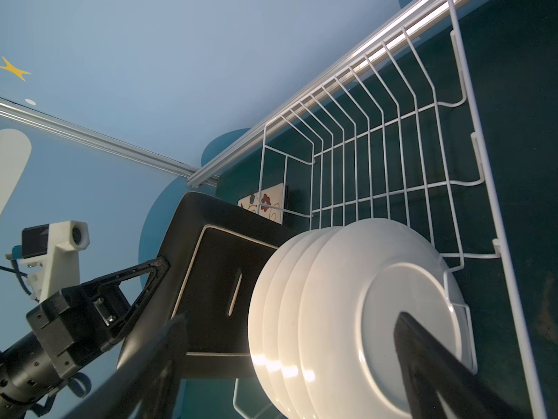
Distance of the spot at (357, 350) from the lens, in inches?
7.4
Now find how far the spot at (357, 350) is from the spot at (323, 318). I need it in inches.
1.3
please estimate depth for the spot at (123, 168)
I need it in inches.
30.4
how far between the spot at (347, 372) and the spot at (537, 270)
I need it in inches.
8.2
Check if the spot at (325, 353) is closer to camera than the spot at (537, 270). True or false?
True.
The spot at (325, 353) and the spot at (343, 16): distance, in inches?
16.5
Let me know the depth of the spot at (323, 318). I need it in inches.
7.7
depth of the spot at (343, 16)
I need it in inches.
13.6
